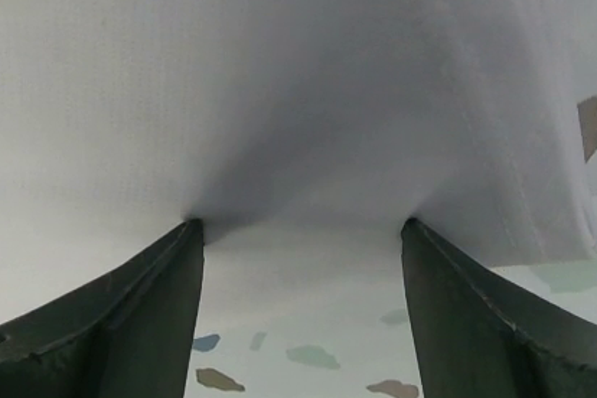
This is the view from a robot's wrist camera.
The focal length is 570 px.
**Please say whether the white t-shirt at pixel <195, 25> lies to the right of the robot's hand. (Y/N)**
N

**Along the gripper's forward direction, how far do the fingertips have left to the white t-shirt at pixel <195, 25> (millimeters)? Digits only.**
11

